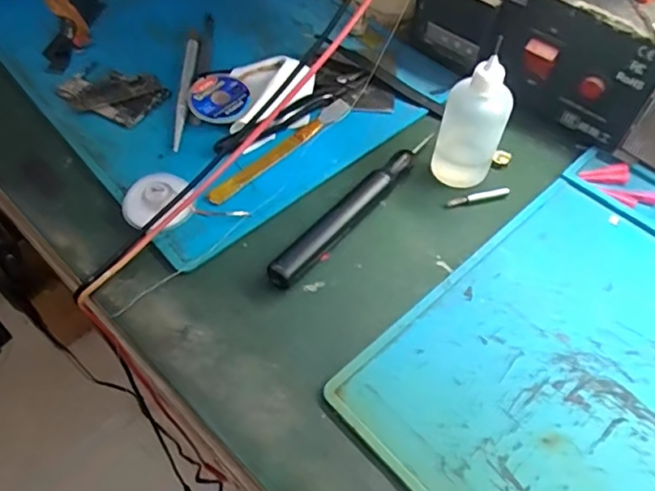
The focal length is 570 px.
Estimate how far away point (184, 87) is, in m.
0.401
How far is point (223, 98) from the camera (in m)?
0.389
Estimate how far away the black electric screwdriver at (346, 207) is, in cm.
34.1
